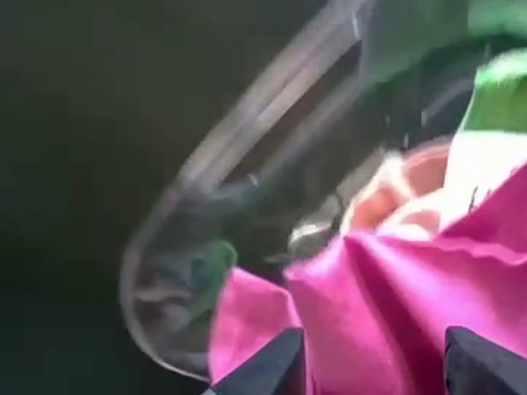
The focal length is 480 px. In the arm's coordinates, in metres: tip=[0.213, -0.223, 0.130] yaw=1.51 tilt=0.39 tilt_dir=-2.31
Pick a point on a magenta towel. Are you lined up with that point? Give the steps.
Magenta towel: pixel (372, 345)
Spot straight below the gripper: (403, 317)
Error right in the picture ≈ -0.008 m
Error up in the picture ≈ -0.009 m
Picture right, in the arm's axes = (cos(yaw), sin(yaw)) = (cos(1.51), sin(1.51)) = (0.061, 0.998)
Picture up, in the arm's axes = (-sin(yaw), cos(yaw)) = (-0.998, 0.061)
Move = error right × picture right + error up × picture up = -0.008 × (0.061, 0.998) + (-0.009) × (-0.998, 0.061) = (0.008, -0.009) m
New position = tip + move = (0.213, -0.223) + (0.008, -0.009) = (0.221, -0.232) m
Distance to move = √(0.008² + (-0.009)²) = 0.012 m
Lined up (within 0.02 m)? 0.012 < 0.02, so yes
